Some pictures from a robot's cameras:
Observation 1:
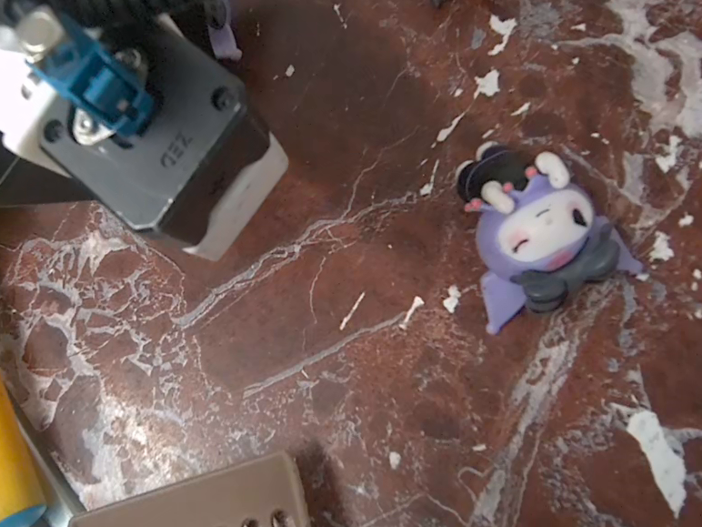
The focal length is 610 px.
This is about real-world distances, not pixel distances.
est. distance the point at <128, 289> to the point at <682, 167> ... 8.3 inches
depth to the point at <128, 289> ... 9.9 inches
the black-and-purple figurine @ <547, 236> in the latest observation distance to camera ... 7.5 inches
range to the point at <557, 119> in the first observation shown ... 9.3 inches
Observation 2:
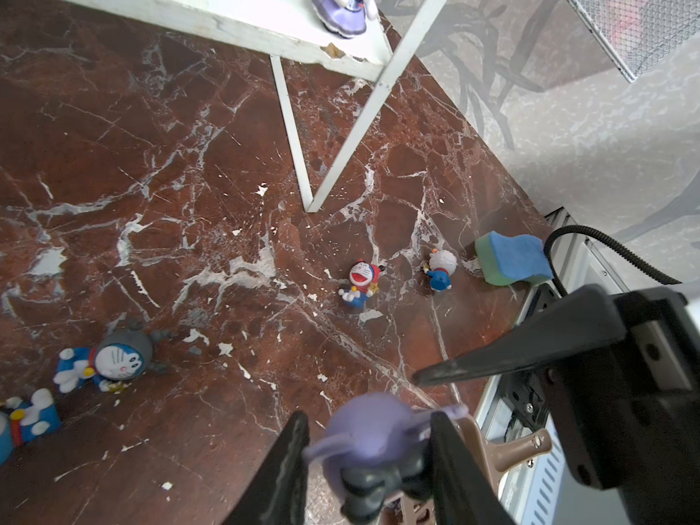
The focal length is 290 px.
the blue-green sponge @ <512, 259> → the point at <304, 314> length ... 11.2 inches
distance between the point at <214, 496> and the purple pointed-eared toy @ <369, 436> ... 7.2 inches
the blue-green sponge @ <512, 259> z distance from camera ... 14.9 inches
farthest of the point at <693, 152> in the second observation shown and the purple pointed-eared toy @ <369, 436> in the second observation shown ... The point at <693, 152> in the second observation shown
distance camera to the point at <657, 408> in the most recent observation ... 3.6 inches
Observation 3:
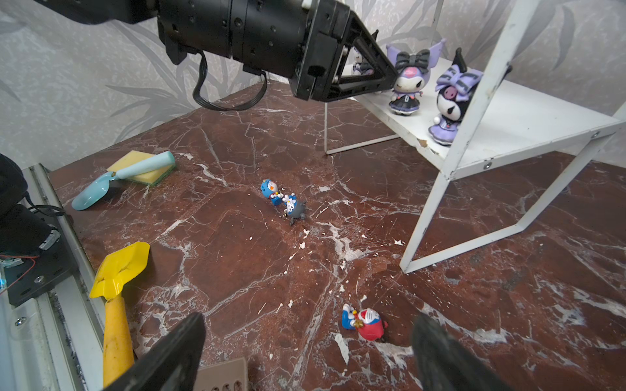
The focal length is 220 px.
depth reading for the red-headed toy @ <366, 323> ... 9.1 inches
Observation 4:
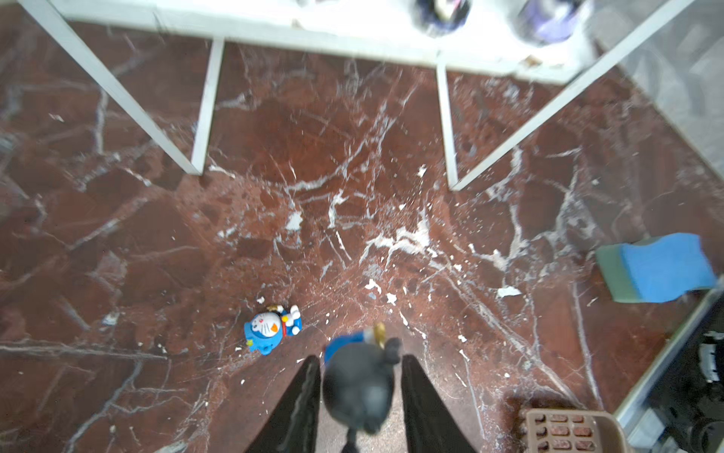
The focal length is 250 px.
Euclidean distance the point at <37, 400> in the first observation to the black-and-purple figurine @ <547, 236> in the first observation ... 8.2 inches
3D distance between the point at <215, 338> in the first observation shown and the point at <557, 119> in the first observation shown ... 5.9 inches
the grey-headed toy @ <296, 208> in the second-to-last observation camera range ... 13.9 inches
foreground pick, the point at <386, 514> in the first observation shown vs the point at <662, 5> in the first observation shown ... The point at <386, 514> in the first observation shown
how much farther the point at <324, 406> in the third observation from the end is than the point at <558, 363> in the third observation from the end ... 4.5 inches
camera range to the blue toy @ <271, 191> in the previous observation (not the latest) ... 15.3 inches
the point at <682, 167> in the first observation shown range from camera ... 8.8 inches
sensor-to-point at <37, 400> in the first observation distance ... 9.7 inches
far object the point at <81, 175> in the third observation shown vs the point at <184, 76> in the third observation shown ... The point at <184, 76> in the third observation shown
